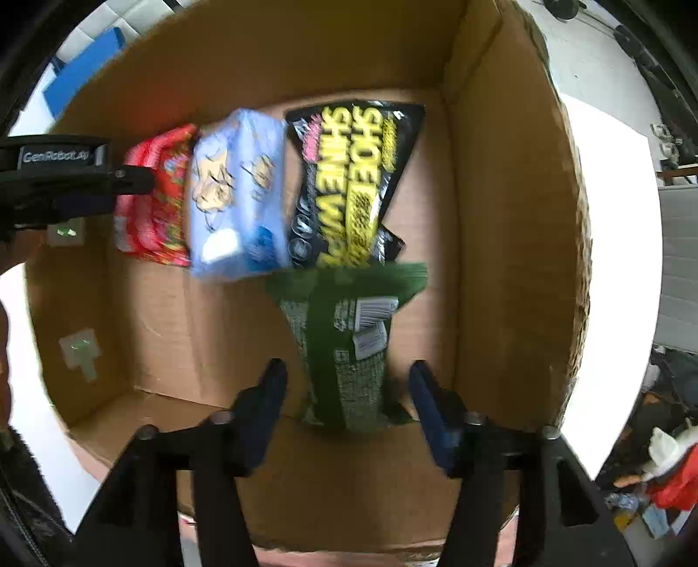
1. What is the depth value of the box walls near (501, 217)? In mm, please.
101 millimetres.
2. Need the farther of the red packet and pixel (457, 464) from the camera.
The red packet.
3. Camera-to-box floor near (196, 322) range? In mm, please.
188 millimetres.
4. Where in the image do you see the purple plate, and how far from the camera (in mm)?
I'd need a view that shows the purple plate, and this one doesn't.
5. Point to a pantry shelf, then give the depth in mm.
I can't answer that: there isn't a pantry shelf in the photo.
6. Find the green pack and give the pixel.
(344, 362)
